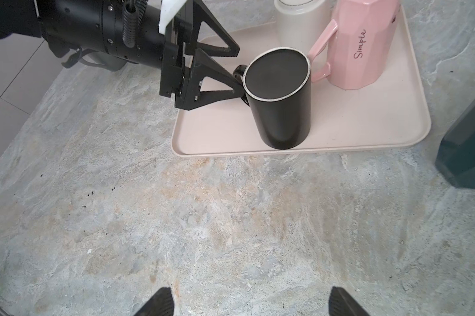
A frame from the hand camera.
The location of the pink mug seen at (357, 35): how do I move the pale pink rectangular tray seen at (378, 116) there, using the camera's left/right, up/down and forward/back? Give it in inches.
2.1 inches left, 3.2 inches up, 1.7 inches back
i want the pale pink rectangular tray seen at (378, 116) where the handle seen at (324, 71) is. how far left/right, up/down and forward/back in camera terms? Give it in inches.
2.7 inches left, 2.9 inches up, 1.0 inches forward
